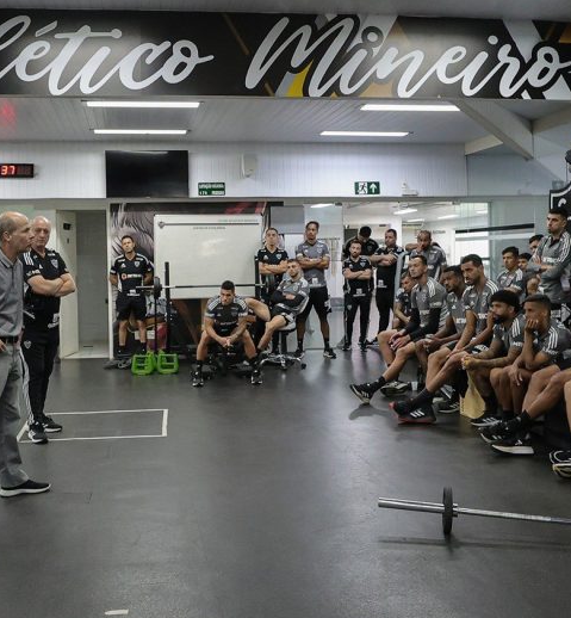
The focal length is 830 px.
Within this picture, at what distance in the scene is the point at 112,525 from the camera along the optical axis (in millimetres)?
3929

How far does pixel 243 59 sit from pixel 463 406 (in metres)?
3.19

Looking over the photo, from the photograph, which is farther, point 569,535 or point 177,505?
point 177,505

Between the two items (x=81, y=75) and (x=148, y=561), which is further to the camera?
(x=81, y=75)

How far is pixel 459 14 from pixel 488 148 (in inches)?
228

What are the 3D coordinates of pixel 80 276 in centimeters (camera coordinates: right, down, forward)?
(-335, -54, 1394)

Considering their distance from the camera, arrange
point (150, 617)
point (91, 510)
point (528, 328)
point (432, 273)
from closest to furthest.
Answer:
point (150, 617)
point (91, 510)
point (528, 328)
point (432, 273)

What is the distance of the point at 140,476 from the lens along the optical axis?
4.87 m

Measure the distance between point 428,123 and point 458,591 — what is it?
8.30m

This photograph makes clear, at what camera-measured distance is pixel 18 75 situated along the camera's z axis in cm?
574

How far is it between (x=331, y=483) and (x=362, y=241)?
7.37m

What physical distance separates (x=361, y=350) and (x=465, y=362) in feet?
18.1

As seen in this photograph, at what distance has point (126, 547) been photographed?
11.9ft

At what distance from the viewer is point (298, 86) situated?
5932 mm

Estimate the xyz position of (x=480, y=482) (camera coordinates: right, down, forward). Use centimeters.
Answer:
(108, 96, 451)

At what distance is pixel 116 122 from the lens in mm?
10269

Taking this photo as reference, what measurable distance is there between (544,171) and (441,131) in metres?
1.93

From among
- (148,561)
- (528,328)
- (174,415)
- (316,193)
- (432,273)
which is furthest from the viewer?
(316,193)

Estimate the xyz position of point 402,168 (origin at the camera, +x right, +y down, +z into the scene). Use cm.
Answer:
(177, -212, 1243)

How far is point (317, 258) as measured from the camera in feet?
36.5

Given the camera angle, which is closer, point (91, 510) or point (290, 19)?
point (91, 510)

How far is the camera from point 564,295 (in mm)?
6313

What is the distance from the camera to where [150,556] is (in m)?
3.48
